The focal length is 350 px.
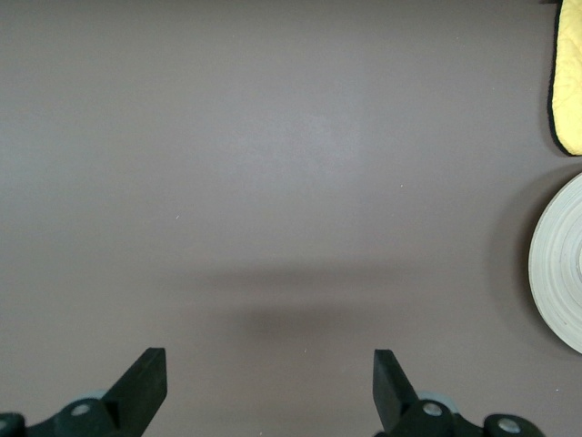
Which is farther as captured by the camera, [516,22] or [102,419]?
[516,22]

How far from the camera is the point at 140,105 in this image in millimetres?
513

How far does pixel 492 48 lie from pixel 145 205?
0.551m

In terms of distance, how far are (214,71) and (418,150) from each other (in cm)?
31.7

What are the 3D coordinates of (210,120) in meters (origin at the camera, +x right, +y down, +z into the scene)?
(-0.121, -0.148, 0.512)

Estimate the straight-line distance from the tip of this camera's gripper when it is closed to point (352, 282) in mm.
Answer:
376

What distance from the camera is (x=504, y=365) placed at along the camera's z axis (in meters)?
0.532

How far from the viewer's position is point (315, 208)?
51.8cm

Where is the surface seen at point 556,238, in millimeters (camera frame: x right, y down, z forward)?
(368, 22, 489)

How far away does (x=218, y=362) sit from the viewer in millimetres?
541

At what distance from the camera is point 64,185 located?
52.5 cm

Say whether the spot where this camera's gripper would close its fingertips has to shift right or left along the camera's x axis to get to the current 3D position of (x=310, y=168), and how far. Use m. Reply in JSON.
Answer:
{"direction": "right", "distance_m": 0.035}

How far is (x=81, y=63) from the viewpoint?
510mm

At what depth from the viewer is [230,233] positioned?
525mm

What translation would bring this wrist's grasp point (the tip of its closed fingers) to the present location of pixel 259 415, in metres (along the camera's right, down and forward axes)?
(-0.043, 0.239, 0.382)

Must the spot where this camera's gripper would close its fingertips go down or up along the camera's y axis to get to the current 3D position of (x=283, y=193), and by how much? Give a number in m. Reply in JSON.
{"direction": "up", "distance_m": 0.105}

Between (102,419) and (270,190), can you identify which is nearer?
(102,419)

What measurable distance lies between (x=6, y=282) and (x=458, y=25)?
0.773 m

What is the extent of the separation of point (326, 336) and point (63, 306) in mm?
408

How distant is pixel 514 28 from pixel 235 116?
1.356 ft

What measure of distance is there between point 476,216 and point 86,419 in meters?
0.532

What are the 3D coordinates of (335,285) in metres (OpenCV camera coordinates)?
(0.062, 0.094, 0.527)

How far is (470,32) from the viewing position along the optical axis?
0.494 metres

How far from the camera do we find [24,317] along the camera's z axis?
0.543 metres

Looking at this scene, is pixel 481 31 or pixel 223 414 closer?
pixel 481 31
